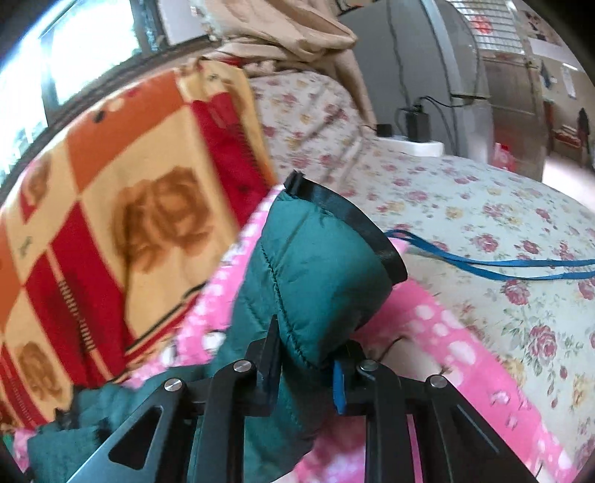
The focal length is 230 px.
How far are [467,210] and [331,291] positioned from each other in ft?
0.759

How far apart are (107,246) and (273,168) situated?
271 mm

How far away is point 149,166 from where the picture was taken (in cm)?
26.5

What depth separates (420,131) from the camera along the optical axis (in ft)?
1.135

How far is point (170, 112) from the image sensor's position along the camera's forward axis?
0.814 ft

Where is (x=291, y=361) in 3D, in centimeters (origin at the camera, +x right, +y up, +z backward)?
(-0.3, -4.0, -8.8)

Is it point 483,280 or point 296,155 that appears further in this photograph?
point 296,155

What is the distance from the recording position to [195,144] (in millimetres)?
266

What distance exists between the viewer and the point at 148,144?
0.846 ft

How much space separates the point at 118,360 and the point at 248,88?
45.3 centimetres

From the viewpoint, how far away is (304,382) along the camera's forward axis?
88 millimetres

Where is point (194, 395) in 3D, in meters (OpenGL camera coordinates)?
(-0.036, -0.045, -0.063)

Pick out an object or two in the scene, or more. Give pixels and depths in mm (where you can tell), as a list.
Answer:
- blue strap [503,263]
- blanket [447,353]: 111 mm
- floral bedsheet [502,208]

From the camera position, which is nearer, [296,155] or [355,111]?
[296,155]

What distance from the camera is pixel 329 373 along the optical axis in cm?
8.8

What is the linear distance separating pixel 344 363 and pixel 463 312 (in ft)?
0.390

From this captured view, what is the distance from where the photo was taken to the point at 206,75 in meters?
0.237

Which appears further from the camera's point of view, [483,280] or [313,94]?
[313,94]
